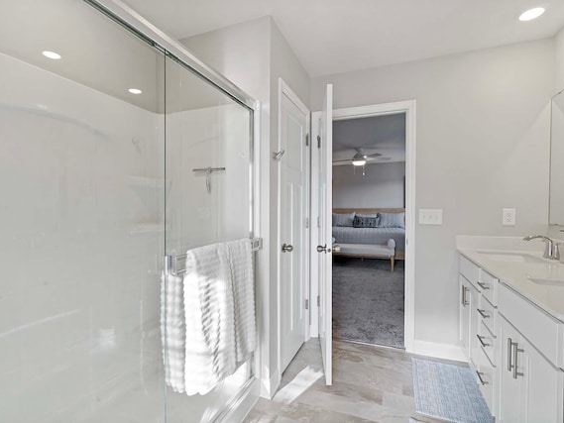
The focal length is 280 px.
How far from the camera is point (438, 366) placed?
2.08 metres

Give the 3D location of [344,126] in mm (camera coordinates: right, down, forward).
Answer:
(962, -1312, 4256)

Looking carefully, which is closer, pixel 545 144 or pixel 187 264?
pixel 187 264

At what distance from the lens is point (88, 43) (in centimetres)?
142

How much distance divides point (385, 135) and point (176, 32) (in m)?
3.76

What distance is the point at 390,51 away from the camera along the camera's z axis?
2137mm

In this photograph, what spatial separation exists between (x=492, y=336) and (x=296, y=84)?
2.09 meters

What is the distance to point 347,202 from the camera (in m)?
7.52

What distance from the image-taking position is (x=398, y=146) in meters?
5.56

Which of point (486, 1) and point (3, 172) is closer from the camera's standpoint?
point (3, 172)

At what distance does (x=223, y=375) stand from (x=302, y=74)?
2278 mm

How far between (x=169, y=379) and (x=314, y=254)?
5.19 feet

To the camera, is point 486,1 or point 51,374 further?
point 486,1

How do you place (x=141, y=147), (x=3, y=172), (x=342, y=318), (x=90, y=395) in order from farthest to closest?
(x=342, y=318), (x=141, y=147), (x=90, y=395), (x=3, y=172)

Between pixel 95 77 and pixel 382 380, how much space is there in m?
2.62

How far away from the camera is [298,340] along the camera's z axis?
7.67 feet

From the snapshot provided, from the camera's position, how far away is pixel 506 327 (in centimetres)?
128

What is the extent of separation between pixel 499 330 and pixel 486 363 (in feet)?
1.01

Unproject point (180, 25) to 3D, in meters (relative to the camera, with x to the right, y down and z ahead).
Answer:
(-0.68, -1.25, 1.85)

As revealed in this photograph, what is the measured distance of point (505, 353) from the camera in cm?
128

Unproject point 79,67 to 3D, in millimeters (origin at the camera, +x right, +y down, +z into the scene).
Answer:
(-1095, -779, 1502)

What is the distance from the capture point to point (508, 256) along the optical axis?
6.45ft

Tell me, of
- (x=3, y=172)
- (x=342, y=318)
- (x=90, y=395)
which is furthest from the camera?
(x=342, y=318)
